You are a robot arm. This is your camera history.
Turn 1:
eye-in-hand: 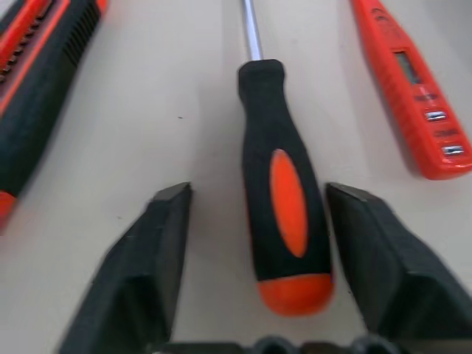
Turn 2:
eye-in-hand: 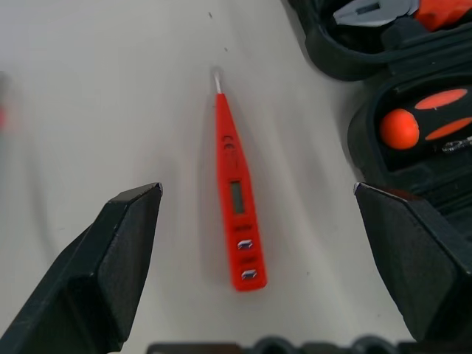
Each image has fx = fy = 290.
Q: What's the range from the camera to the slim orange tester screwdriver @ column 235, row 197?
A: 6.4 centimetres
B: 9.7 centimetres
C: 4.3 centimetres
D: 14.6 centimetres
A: D
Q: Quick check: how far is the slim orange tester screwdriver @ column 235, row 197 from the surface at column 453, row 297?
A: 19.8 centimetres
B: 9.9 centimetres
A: B
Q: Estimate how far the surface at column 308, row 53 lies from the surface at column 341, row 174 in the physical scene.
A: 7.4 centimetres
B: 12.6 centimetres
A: A
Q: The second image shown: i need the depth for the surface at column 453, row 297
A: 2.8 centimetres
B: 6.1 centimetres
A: B
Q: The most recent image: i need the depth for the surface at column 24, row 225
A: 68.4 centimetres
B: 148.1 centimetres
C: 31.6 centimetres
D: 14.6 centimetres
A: D
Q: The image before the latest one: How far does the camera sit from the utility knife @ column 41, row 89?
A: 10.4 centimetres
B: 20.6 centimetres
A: A
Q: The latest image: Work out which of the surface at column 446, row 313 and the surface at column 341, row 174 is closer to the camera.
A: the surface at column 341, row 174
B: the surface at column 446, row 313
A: B
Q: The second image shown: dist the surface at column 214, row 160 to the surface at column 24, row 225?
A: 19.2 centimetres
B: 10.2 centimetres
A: B
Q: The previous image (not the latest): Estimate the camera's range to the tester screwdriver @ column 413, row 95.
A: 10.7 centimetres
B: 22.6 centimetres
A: A
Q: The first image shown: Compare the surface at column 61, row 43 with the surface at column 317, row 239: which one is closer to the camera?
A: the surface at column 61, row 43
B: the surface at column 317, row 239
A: B
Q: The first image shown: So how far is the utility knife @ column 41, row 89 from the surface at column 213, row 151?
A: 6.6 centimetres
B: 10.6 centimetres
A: A
